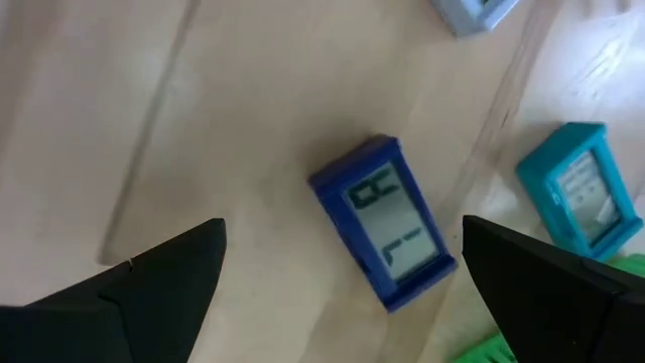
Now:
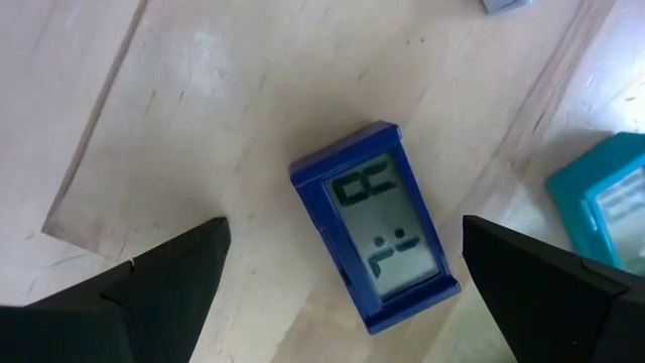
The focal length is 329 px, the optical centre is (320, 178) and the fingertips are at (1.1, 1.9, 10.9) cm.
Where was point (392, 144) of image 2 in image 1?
[394, 154]
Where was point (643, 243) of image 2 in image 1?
[595, 210]
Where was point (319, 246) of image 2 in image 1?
[339, 243]
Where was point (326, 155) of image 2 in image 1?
[342, 169]
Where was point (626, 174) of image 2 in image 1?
[577, 156]
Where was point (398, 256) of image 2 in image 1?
[406, 245]
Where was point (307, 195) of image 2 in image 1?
[329, 203]
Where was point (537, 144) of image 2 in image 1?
[506, 138]
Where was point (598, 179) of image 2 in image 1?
[556, 163]
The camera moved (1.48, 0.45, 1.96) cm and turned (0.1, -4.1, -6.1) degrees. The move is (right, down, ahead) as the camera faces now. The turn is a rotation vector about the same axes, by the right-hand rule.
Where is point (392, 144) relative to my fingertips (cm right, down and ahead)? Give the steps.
In image 1: (394, 154)
Lens distortion: small
With the camera's turn undone = (394, 154) rotated by (-0.1, 4.1, 6.1) degrees = (421, 164)
Parallax in x = 421 - 392 = 29 px
Pixels from centre = 421 - 320 = 101 px
Depth = (focal length · move right - pixels from centre · move ahead) / parallax = (329 · 1.48 - 101 · 1.96) / 29 = (486.92 - 197.96) / 29 = 288.96 / 29 = 10.0 cm
Right of the camera = (x - centre x) · depth / focal length = (392 - 320) · 10.0 / 329 = 2.2 cm
Down from the camera = (y - centre y) · depth / focal length = (144 - 178) · 10.0 / 329 = -1.0 cm
Offset = (right, down, depth) - fingertips = (2.2, -1.0, 10.0) - (1.1, 1.9, 10.9) = (1.1, -2.9, -0.9) cm
Between the fingers? no
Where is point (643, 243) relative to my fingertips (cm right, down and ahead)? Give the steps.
In image 1: (595, 210)
Lens distortion: small
With the camera's turn undone = (595, 210) rotated by (-0.1, 4.1, 6.1) degrees = (632, 245)
Parallax in x = 632 - 643 = -11 px
Pixels from centre = 632 - 320 = 312 px
Depth = (focal length · move right - pixels from centre · move ahead) / parallax = (329 · 1.48 - 312 · 1.96) / (-11) = (486.92 - 611.52) / (-11) = -124.6 / (-11) = 11.3 cm
Right of the camera = (x - centre x) · depth / focal length = (643 - 320) · 11.3 / 329 = 11.1 cm
Down from the camera = (y - centre y) · depth / focal length = (243 - 178) · 11.3 / 329 = 2.2 cm
Offset = (right, down, depth) - fingertips = (11.1, 2.2, 11.3) - (1.1, 1.9, 10.9) = (10.0, 0.3, 0.4) cm
Between the fingers? no
